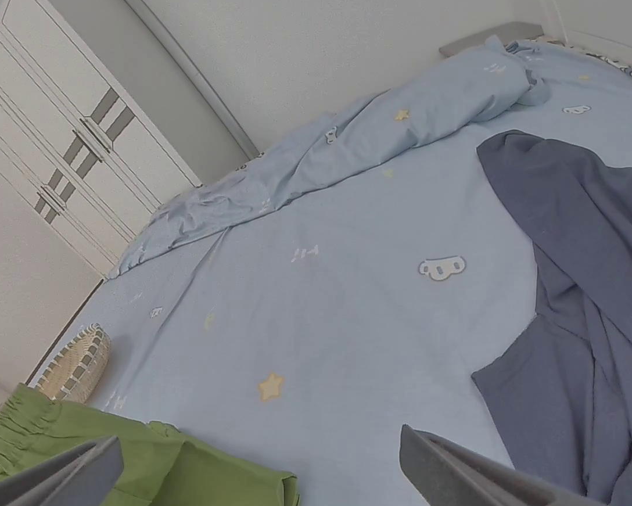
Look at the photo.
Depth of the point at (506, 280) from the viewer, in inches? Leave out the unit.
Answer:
11.2
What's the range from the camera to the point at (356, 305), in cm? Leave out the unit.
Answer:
35.8
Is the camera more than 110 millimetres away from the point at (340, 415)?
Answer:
yes
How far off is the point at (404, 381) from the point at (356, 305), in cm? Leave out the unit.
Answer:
11.8
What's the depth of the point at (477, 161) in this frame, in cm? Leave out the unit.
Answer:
46.1
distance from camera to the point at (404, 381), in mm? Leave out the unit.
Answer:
257
